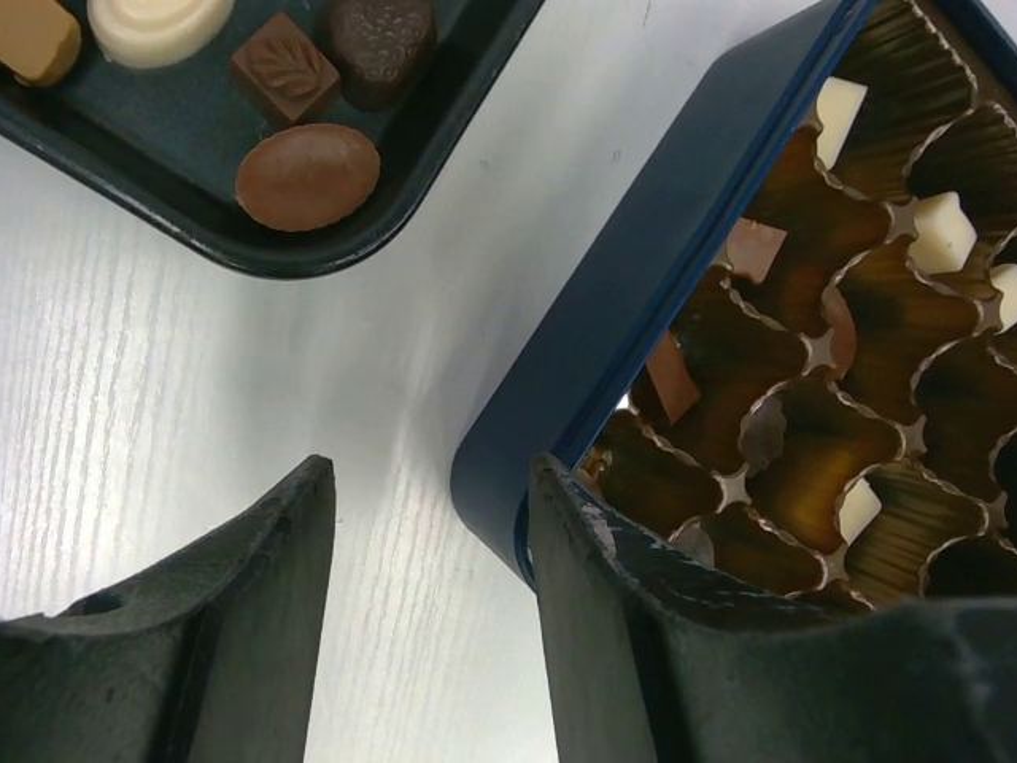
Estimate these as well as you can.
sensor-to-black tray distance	173 mm.
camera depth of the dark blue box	173 mm.
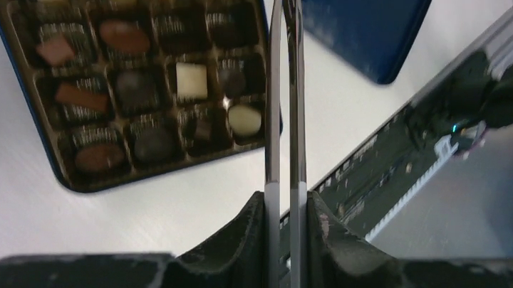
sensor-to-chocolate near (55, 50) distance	218 mm.
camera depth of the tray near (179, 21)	262 mm.
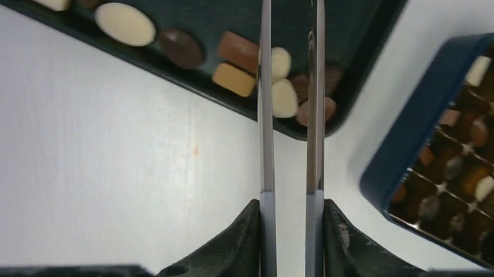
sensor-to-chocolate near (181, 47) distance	254 mm.
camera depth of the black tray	263 mm.
